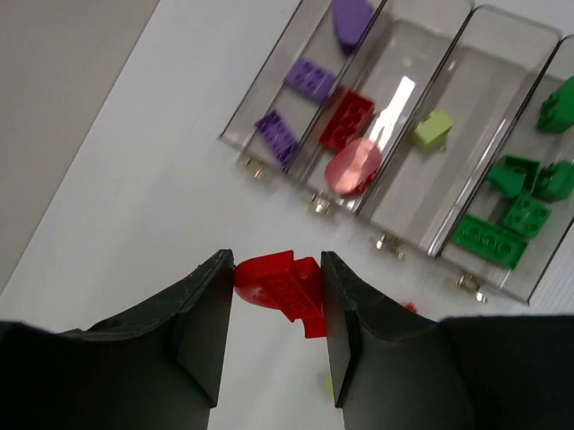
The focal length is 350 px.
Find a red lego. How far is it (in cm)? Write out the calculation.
Position in the image: (352, 116)
Edges: (331, 150), (363, 98)
Size in pixels = √((363 - 331)² + (150 - 98)²) = 61 px
Physical size ≈ 6.6 cm
Depth = focal length × physical size / size in pixels = 350 × 6.6 / 61 = 37.9 cm
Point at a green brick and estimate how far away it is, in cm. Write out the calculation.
Position in the image: (479, 236)
Edges: (481, 257), (497, 226)
Size in pixels = √((497 - 481)² + (257 - 226)²) = 35 px
Physical size ≈ 3.4 cm
Depth = focal length × physical size / size in pixels = 350 × 3.4 / 35 = 34.0 cm
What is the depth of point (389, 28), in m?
0.394
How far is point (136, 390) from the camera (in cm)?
6.0
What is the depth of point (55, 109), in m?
0.415
